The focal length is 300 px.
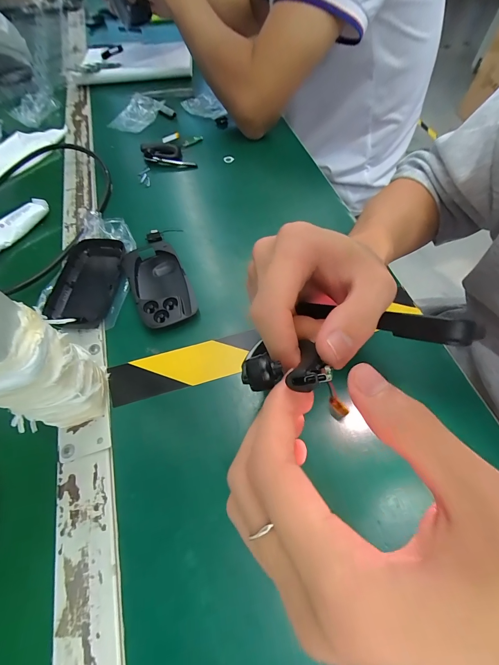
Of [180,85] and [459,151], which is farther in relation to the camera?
[180,85]

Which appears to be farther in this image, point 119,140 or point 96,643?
point 119,140

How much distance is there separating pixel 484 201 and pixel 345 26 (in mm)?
294

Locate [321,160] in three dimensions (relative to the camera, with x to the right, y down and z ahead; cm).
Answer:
(14.9, -35.6, 61.4)

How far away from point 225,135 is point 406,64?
1.045 feet

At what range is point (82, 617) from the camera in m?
0.18

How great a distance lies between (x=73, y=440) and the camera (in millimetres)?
236

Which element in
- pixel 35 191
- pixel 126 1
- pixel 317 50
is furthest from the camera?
pixel 126 1

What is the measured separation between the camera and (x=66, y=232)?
0.36 metres

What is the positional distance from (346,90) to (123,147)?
0.38m

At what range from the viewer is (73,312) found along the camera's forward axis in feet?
0.97

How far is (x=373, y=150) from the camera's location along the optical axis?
0.58m

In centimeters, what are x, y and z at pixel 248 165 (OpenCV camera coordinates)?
(-0.2, -24.7, 43.7)

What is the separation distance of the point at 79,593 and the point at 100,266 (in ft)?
0.92

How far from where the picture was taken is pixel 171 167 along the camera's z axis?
417mm

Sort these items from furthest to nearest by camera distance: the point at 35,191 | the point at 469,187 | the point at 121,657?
the point at 35,191, the point at 469,187, the point at 121,657

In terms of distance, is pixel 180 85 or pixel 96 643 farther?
pixel 180 85

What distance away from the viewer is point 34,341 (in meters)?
0.17

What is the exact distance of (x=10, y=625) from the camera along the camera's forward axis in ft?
1.61

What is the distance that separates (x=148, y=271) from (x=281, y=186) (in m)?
0.28

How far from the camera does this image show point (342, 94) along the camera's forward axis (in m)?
0.50

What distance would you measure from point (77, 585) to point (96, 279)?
0.859 ft

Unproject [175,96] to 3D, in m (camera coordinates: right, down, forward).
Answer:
(-0.127, -0.404, 0.507)
